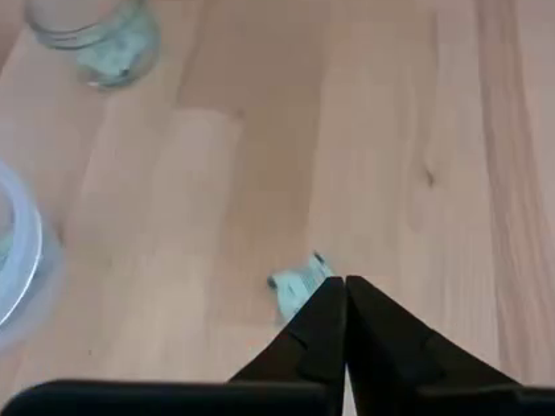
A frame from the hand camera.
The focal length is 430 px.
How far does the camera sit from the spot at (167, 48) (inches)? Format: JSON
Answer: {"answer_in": 12.1}
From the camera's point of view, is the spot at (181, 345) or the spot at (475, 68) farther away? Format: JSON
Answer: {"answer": "spot at (475, 68)"}
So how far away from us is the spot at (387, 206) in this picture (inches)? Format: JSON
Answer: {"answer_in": 8.9}
